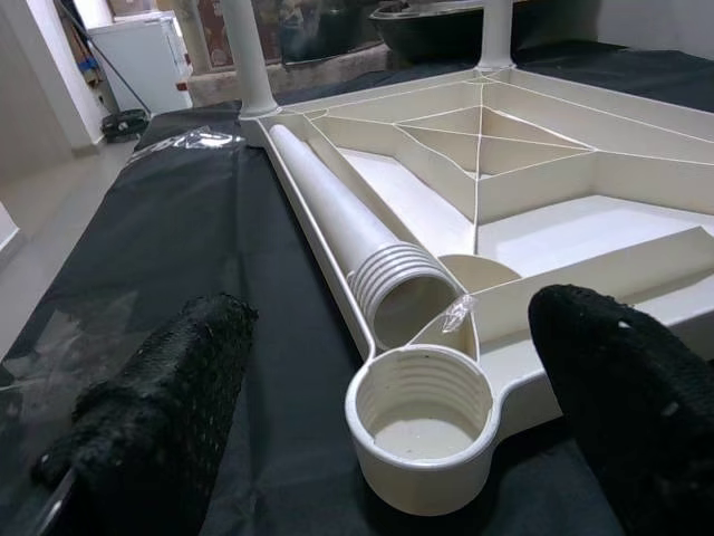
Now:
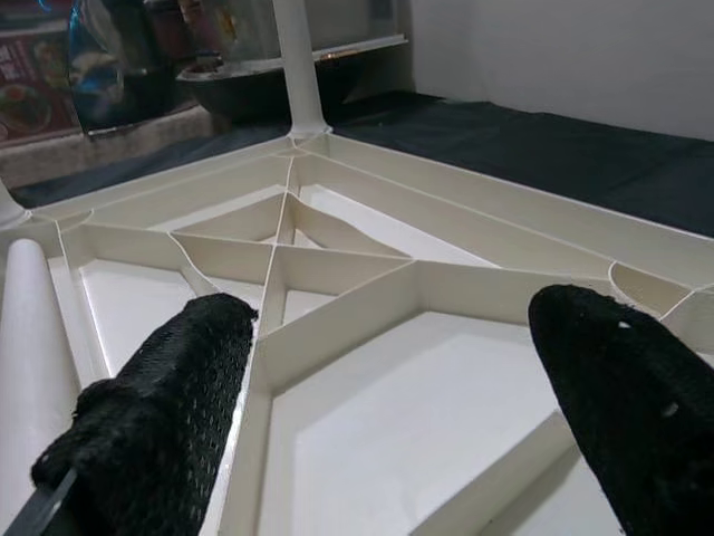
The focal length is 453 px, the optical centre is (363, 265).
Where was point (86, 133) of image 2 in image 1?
[284, 63]
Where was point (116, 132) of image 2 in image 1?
[307, 64]
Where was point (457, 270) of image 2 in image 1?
[639, 159]
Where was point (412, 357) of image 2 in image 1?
[589, 217]
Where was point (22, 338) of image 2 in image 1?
[313, 172]
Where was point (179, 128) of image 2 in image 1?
[359, 65]
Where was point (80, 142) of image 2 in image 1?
[278, 71]
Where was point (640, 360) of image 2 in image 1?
on the gripper
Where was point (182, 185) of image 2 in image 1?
[390, 98]
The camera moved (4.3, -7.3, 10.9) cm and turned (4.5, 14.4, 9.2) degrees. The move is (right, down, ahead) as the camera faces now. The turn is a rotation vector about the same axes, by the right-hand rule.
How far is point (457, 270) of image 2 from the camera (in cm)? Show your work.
Match in image 1: (639, 159)
Lens distortion: small
Corrected for the turn = (639, 159) rotated by (-4.5, -14.4, -9.2) degrees = (484, 176)
Shift in y = 176 − 270 = -94 px
Pixels from centre = 176 − 265 = -89 px
Depth = (focal length × move down − pixels from centre × move ahead) / shift = (453 × (-7.3) − (-89) × 10.9) / (-94) = (-3306.9 − (-970.1)) / (-94) = -2336.8 / (-94) = 24.9 cm
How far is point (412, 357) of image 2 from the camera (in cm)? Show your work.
Match in image 1: (589, 217)
Lens distortion: small
Corrected for the turn = (589, 217) rotated by (-4.5, -14.4, -9.2) degrees = (453, 232)
Shift in y = 232 − 357 = -125 px
Pixels from centre = 232 − 265 = -33 px
Depth = (focal length × move down − pixels from centre × move ahead) / shift = (453 × (-7.3) − (-33) × 10.9) / (-125) = (-3306.9 − (-359.7)) / (-125) = -2947.2 / (-125) = 23.6 cm
